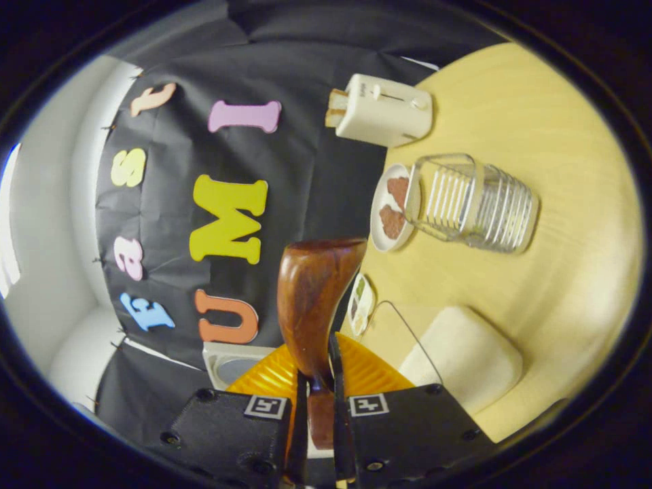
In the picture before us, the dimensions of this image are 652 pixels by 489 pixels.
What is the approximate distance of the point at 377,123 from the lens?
0.327m

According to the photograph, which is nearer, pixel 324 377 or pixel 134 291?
pixel 324 377

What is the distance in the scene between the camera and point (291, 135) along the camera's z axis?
0.698 m

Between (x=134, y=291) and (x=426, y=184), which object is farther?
(x=134, y=291)

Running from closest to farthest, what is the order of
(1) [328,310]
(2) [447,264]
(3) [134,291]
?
(1) [328,310] < (2) [447,264] < (3) [134,291]

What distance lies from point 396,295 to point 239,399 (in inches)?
17.03

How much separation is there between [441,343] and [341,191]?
0.655m

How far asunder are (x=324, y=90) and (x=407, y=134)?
0.519 m

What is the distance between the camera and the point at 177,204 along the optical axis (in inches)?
28.48

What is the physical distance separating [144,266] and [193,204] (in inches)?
17.06

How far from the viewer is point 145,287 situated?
769mm

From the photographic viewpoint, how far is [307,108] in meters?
0.657

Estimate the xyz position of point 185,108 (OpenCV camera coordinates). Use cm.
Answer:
(-58.0, -66.2, 59.8)

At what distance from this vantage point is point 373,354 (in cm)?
10.9

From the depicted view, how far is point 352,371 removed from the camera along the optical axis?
9.1 centimetres

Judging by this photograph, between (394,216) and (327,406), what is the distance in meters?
0.463

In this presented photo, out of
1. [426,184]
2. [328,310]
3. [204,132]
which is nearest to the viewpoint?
[328,310]

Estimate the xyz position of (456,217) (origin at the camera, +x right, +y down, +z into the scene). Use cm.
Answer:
(19.5, -4.6, 28.3)

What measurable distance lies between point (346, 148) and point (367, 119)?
42.7cm

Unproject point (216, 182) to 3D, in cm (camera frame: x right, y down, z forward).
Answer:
(-40.9, -27.0, 72.4)

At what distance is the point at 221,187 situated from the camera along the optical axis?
0.732 metres

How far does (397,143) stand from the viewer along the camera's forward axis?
44.3 centimetres
